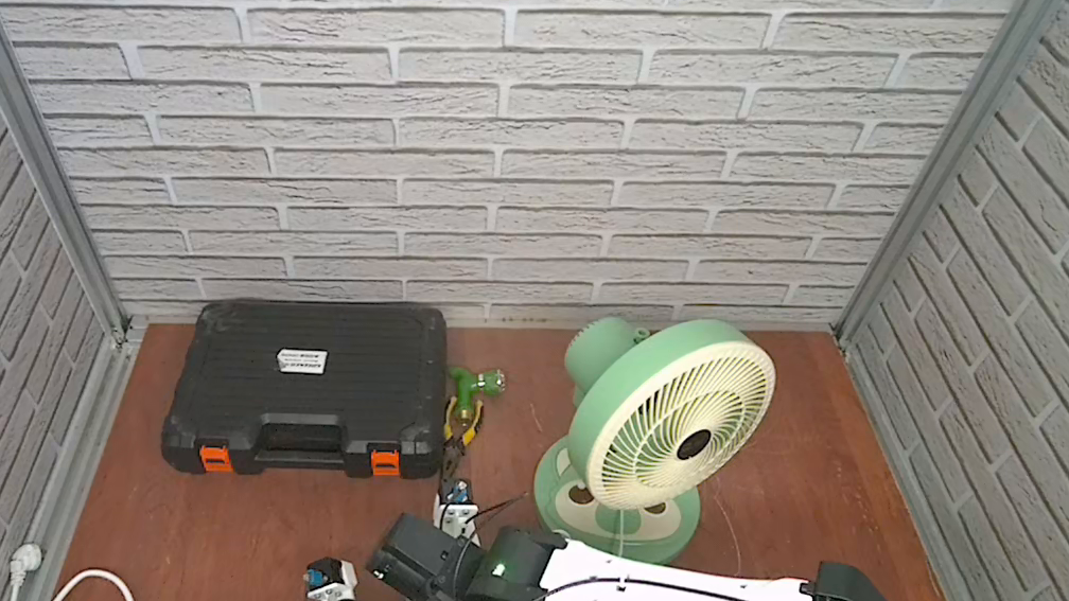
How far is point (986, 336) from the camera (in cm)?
95.5
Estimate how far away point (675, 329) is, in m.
0.778
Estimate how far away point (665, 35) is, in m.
0.907
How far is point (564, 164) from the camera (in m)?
1.045
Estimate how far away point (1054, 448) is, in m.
0.849
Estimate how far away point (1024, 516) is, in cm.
89.3
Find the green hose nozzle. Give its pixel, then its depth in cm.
(490, 384), 111.7 cm
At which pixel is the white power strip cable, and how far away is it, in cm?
(23, 561), 98.7 cm
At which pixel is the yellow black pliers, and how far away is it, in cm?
(455, 443), 107.1 cm
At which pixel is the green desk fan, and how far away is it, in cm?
(655, 421), 76.9 cm
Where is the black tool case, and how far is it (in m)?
(322, 387), 1.059 m
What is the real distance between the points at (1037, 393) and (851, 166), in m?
0.376
